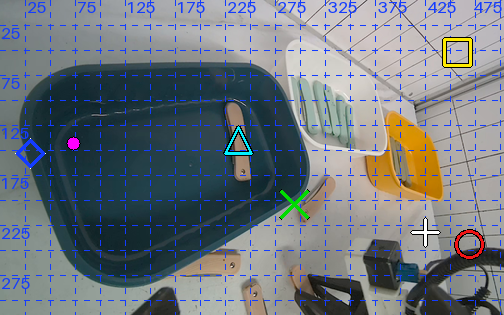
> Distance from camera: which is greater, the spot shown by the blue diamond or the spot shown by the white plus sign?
spot shown by the white plus sign
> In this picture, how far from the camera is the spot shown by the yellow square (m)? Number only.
0.577
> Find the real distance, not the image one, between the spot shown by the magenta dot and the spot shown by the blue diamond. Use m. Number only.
0.069
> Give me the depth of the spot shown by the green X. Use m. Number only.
0.377
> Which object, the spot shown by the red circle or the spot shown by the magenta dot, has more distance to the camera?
spot shown by the red circle
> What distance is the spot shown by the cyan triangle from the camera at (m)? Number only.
0.330
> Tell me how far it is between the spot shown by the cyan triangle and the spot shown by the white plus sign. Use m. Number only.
0.568
